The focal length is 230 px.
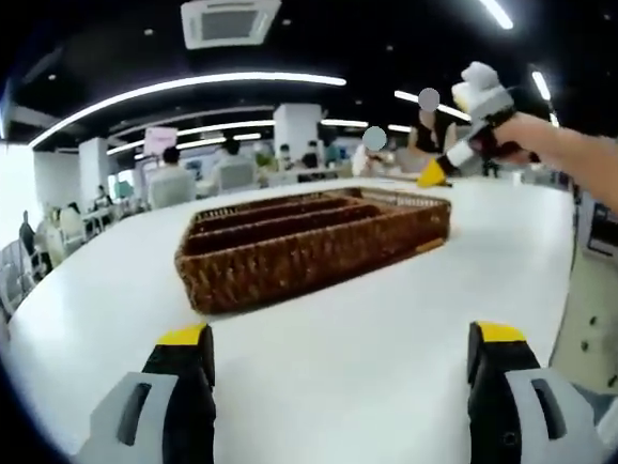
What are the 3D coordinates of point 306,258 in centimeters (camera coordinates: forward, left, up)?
(19.7, 0.2, -2.3)

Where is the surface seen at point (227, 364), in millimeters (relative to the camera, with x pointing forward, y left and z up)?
(121, 55, -84)

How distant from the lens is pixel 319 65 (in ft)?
9.051

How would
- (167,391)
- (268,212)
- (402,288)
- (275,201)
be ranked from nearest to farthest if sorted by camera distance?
(167,391)
(402,288)
(268,212)
(275,201)

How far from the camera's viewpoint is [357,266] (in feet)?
0.731

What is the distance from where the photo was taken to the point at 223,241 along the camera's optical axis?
0.801ft

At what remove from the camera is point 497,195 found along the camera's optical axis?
0.609m

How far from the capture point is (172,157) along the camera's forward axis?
5.835ft

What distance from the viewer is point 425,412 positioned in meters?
0.074

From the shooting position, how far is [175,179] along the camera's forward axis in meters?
1.740

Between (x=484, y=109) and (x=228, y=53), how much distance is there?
323.9cm

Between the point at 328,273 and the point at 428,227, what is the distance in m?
0.147

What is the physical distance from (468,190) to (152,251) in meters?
0.995

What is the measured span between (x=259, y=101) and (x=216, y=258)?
4477mm

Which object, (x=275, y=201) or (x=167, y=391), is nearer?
(x=167, y=391)

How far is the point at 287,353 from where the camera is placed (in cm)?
13.1

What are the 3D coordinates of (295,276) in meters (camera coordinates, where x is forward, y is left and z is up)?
(0.196, 0.012, -0.039)

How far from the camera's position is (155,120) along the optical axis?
330.5 cm

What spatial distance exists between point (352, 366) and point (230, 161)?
7.811 feet

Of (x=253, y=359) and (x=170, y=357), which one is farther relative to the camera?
(x=253, y=359)

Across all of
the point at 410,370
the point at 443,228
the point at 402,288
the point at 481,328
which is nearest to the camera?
the point at 481,328

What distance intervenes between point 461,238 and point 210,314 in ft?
1.090
